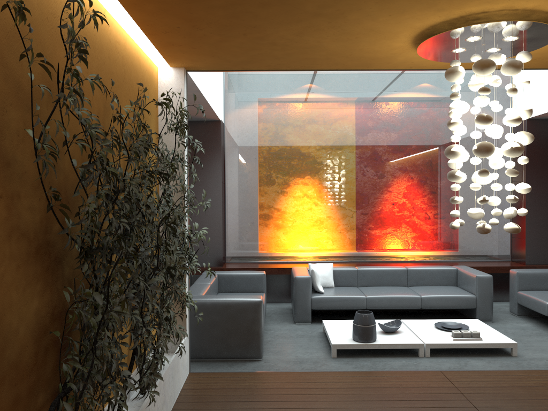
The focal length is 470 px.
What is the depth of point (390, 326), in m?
5.54
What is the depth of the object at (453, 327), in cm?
574.8
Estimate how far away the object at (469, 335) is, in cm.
529.8
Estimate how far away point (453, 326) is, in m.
5.74
